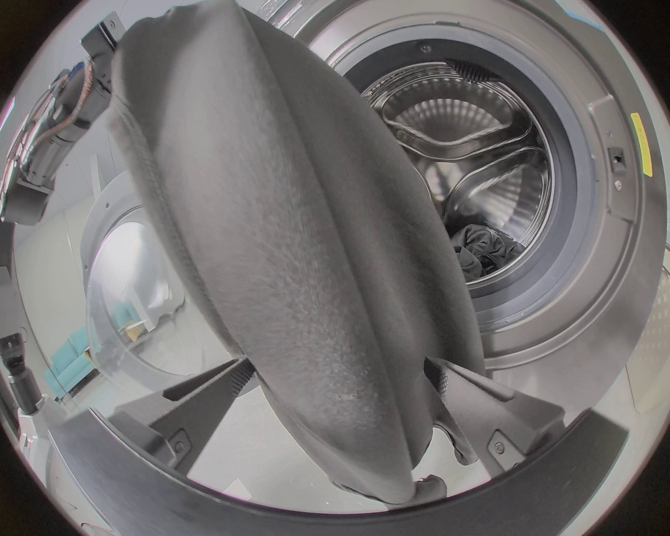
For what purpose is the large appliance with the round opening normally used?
Washing clothes.

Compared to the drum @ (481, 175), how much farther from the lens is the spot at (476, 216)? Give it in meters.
about 0.046m

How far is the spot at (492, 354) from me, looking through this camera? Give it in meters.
about 0.166m

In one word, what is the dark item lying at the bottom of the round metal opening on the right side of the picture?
Fabric

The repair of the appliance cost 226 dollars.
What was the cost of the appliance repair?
The appliance repair cost 226 dollars.

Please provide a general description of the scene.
A two-fingered gripper holds a large piece of grey fabric in front of an open front-loading machine with a shiny metal interior. Some dark fabric lies inside the machine, and its round door stands open on the left. A teal piece of furniture is visible in the background.

